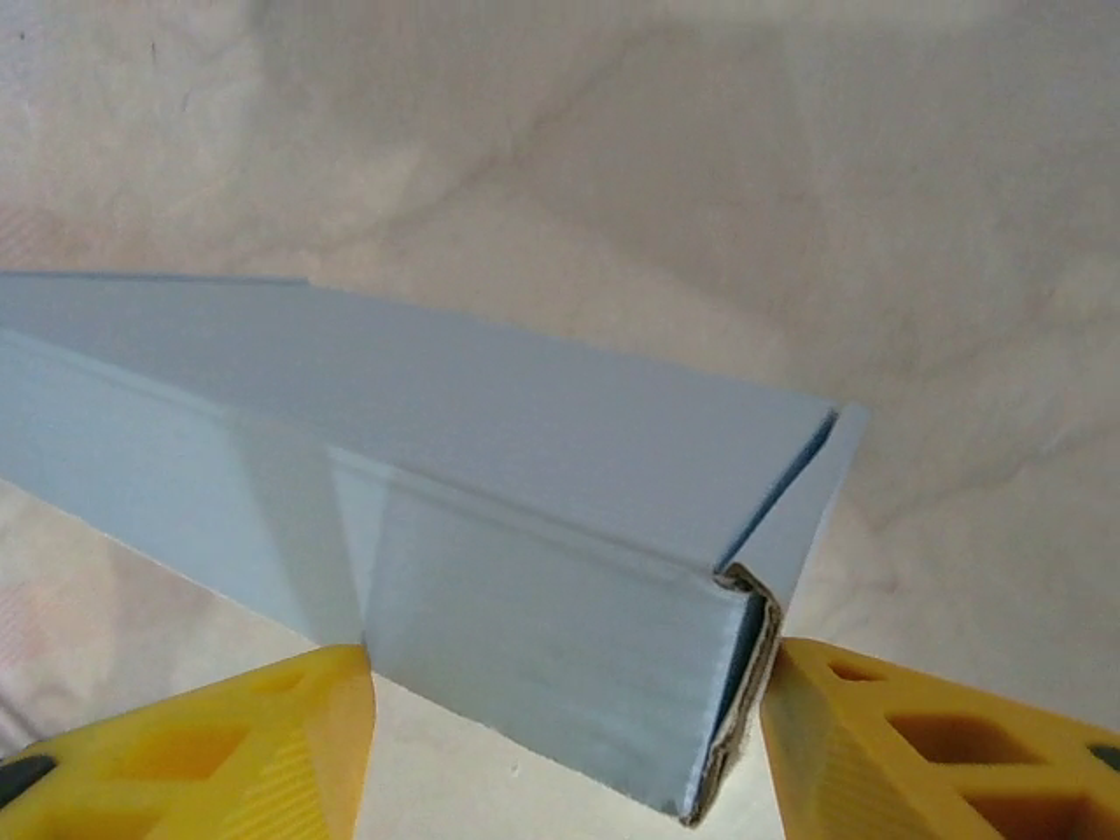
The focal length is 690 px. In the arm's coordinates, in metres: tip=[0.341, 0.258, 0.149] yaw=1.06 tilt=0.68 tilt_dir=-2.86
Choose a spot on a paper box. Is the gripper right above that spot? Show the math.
Paper box: at (562, 532)
Where the gripper would land: (563, 681)
Error right in the picture: about 0.009 m
Error up in the picture: about 0.022 m
Picture right, in the arm's axes = (cos(yaw), sin(yaw)) = (cos(1.06), sin(1.06)) = (0.489, 0.872)
Picture up, in the arm's axes = (-sin(yaw), cos(yaw)) = (-0.872, 0.489)
Move = error right * picture right + error up * picture up = 0.009 * (0.489, 0.872) + 0.022 * (-0.872, 0.489) = (-0.015, 0.019) m
Goal = tip + move = (0.341, 0.258) + (-0.015, 0.019) = (0.326, 0.277) m
Distance to move = sqrt((-0.015)^2 + 0.019^2) = 0.024 m
Lined up (within 0.02 m)? 0.024 >= 0.02, so no
